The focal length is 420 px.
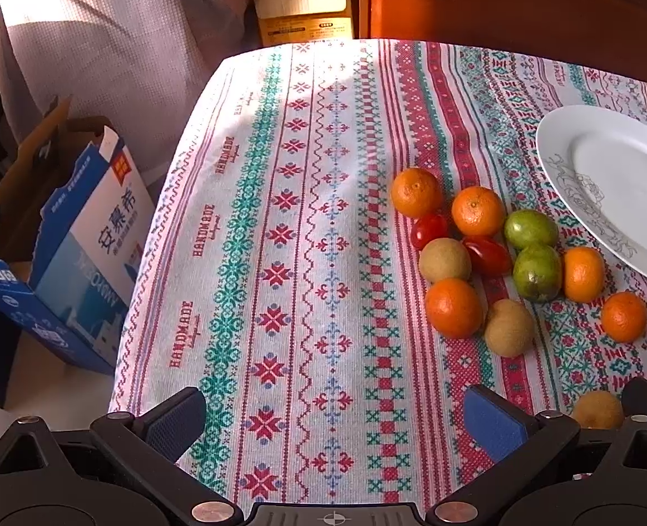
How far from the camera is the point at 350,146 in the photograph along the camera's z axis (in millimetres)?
299

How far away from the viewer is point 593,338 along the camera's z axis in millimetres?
199

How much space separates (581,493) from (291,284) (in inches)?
7.47

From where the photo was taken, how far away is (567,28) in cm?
33.7

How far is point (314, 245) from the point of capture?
24.2 cm

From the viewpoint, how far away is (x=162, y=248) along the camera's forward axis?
0.806 feet

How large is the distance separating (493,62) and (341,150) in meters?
0.21

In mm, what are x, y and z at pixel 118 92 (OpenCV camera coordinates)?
(-271, -229, 471)

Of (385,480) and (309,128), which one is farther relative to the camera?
(309,128)

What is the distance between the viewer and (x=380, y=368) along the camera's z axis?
0.20 metres

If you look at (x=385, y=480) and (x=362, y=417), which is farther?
(x=362, y=417)

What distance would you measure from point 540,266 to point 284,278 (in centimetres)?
14.3

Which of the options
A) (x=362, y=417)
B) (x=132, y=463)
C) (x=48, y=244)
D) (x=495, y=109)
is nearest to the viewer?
(x=132, y=463)

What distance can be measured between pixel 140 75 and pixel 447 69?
376 millimetres

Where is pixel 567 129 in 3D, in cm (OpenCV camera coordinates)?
(20.6, -11.7, 29.7)

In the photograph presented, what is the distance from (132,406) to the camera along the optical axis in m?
0.19

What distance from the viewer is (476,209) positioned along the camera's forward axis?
9.04 inches

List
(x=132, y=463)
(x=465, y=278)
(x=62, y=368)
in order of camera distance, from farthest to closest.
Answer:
(x=62, y=368), (x=465, y=278), (x=132, y=463)

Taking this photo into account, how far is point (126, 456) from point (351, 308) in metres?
0.16

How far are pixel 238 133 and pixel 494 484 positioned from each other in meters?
0.30

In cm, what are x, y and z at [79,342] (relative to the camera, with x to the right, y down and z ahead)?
(-30.2, 9.2, 44.3)

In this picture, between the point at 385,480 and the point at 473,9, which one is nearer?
the point at 385,480

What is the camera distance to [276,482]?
0.17m
